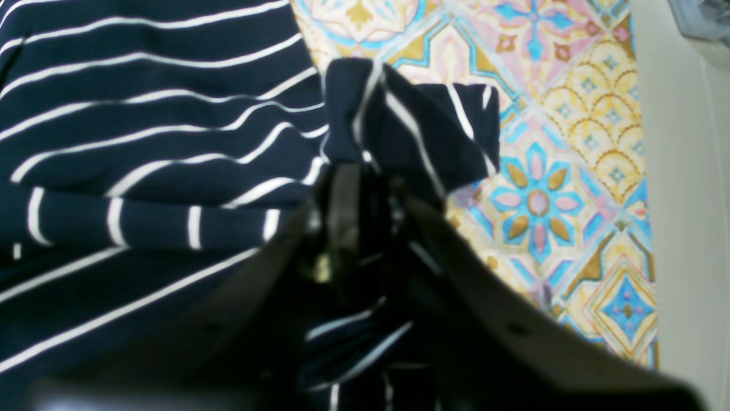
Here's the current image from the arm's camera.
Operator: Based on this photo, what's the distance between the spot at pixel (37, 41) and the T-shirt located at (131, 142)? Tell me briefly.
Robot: About 0.070 m apart.
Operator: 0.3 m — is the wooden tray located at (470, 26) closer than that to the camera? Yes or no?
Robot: There isn't a wooden tray in this view.
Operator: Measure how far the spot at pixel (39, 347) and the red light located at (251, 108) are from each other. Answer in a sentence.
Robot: No red light in view, so I can't say.
